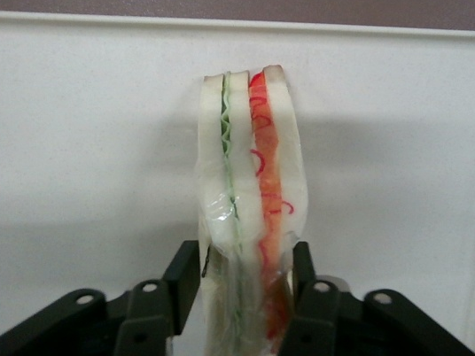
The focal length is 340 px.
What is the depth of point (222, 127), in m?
0.16
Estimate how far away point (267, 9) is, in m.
0.20
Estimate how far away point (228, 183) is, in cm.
15.2
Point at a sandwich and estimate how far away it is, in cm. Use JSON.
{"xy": [248, 197], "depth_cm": 15.1}
